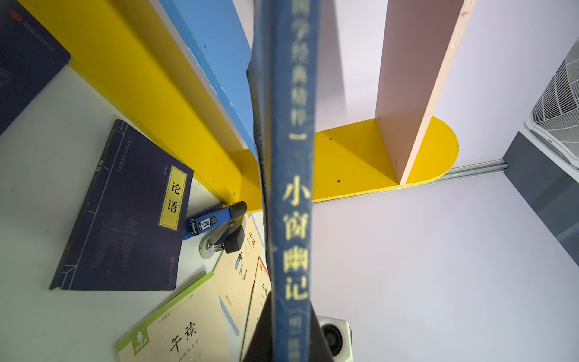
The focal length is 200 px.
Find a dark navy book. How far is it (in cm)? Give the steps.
Pixel: (123, 246)
Edges: (83, 203), (181, 241)
Apparent size = √((181 - 83)² + (241 - 203)²) = 105 px
Physical size ≈ 13.5 cm
Depth = focal length · physical size / apparent size = 200 · 13.5 / 105 = 25.7 cm
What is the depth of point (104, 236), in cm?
22.6
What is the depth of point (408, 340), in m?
0.62
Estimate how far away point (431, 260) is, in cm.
70.7
